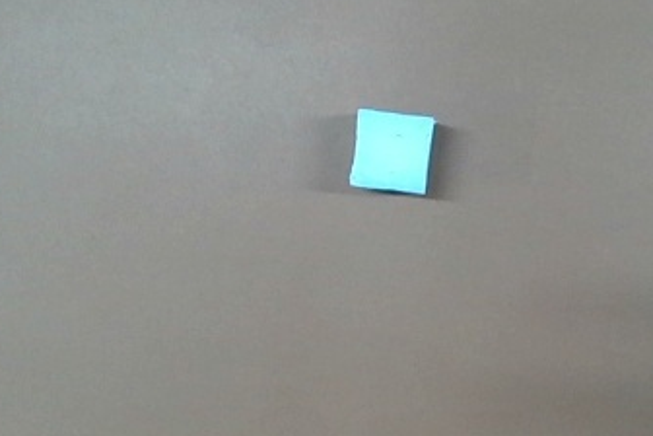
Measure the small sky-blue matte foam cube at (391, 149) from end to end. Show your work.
Physical size ≈ 5.9 cm
Endpoints: (387, 189), (396, 114)
Size in pixels = sqrt((396 - 387)^2 + (189 - 114)^2) = 76 px
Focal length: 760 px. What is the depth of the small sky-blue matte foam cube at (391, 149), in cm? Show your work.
Distance from the camera = focal length * physical size / size in pixels = 760 * 5.9 / 76 = 59.0 cm
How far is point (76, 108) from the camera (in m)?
0.649
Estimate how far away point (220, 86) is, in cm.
64.3
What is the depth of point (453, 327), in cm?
67.2
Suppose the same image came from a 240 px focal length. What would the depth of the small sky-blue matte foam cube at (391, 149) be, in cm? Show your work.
Distance from the camera = focal length * physical size / size in pixels = 240 * 5.9 / 76 = 18.6 cm
